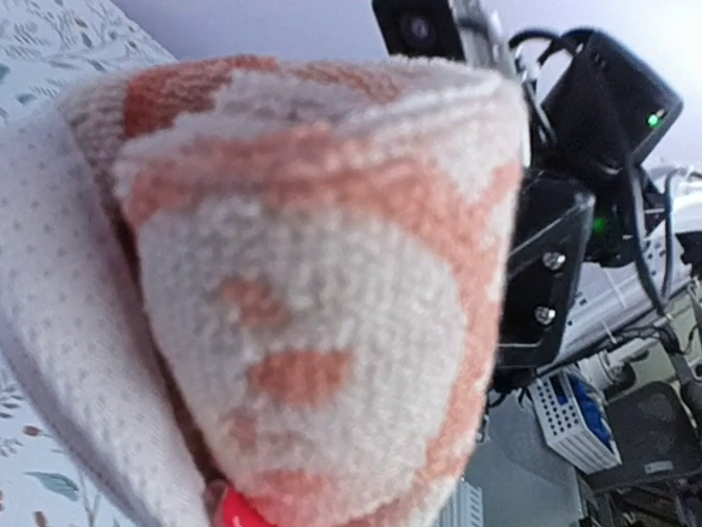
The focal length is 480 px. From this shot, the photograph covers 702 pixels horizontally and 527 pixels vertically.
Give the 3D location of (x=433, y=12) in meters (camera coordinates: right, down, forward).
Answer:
(0.030, -0.089, 0.154)

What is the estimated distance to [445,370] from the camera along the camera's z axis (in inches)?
2.15

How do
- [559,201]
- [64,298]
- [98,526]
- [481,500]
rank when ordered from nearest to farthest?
[64,298], [559,201], [98,526], [481,500]

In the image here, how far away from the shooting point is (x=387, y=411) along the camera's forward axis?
0.173 feet

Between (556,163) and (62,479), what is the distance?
1.009 feet

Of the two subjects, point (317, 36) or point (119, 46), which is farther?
point (317, 36)

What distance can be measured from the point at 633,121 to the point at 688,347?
78.7 cm

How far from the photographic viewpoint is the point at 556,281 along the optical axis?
159 mm

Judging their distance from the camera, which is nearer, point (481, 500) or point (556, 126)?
point (556, 126)

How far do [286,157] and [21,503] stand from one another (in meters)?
0.249

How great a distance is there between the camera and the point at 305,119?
0.150 ft

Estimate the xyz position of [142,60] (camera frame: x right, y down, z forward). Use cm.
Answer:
(-24.9, -24.9, 51.2)

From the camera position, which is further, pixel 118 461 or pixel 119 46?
pixel 119 46

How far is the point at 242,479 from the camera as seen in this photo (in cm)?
5.4

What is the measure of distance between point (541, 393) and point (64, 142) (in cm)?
95.2

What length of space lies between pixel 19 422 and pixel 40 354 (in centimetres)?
23.1

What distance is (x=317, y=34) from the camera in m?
0.590

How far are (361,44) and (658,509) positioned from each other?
155.76 inches

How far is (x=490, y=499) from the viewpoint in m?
0.541

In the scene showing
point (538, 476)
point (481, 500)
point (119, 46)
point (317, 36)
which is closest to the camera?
point (119, 46)

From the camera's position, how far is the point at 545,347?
165 millimetres

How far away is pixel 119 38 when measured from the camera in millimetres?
498

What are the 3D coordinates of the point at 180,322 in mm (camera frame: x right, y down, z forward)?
(-18, 6, 48)
